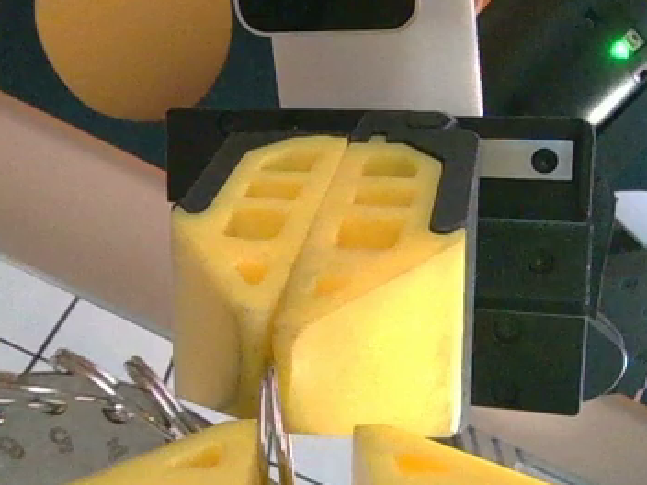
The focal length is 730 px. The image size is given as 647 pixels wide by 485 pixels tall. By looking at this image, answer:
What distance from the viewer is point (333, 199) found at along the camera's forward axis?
0.13m

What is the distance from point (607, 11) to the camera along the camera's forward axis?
0.723 feet

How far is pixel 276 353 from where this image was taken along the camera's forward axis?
0.10 m

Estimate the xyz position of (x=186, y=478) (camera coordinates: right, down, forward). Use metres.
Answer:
(-0.014, 0.024, 0.076)

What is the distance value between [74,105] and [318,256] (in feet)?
2.00

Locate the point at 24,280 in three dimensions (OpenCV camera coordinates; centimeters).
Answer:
(-26.1, 3.3, 63.0)

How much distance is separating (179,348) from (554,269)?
3.61 inches

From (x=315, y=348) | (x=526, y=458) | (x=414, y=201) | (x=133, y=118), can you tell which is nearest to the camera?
(x=315, y=348)

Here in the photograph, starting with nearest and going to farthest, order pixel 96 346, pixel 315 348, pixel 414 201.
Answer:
pixel 315 348
pixel 414 201
pixel 96 346

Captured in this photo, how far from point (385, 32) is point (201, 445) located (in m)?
0.11

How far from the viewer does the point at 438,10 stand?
0.559 feet

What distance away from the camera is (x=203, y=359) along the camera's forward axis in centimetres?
11.4

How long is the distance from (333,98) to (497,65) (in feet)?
0.24

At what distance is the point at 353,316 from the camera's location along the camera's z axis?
0.10 m

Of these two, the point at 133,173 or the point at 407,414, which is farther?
the point at 133,173

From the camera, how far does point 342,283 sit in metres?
0.11

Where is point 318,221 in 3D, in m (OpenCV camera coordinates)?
(-0.001, -0.004, 0.122)

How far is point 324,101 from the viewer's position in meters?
0.18

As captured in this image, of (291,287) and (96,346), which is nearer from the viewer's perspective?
(291,287)

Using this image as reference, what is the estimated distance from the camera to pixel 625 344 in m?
0.28

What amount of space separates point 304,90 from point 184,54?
488 millimetres

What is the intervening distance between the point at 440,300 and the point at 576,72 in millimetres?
143

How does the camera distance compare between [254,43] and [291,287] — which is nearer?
[291,287]
